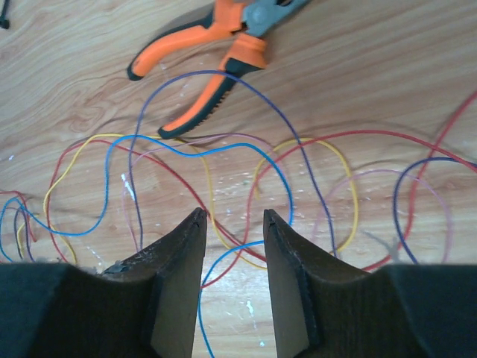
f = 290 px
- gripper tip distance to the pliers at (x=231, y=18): 0.111 m.
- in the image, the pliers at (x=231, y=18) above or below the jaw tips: Above.
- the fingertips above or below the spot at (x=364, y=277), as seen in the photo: Above.
